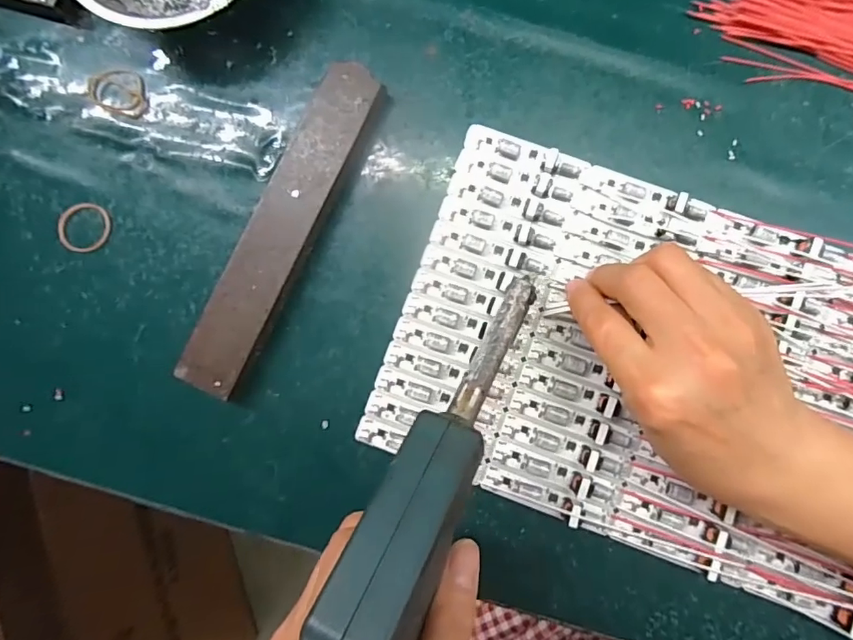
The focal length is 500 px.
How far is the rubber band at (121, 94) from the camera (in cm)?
30.7
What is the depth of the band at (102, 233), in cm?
30.0
